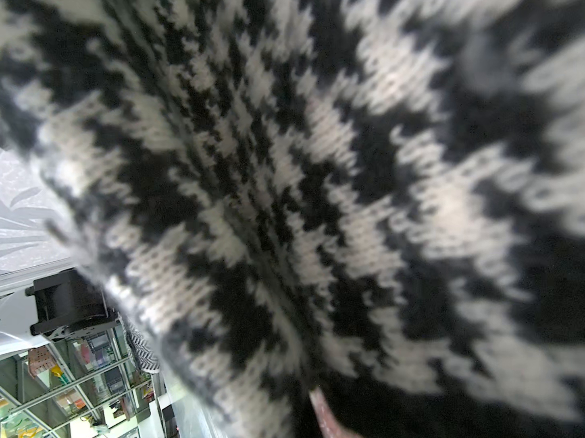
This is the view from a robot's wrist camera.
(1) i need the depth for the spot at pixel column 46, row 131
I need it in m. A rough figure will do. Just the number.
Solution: 0.05
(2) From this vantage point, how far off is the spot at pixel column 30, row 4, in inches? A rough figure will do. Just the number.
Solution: 2
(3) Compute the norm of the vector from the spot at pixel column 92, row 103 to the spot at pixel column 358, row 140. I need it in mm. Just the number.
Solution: 49
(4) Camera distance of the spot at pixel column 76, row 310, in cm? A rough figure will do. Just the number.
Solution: 33
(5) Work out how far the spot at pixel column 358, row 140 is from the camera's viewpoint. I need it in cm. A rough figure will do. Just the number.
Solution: 5
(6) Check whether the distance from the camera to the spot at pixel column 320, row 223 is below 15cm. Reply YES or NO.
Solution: YES
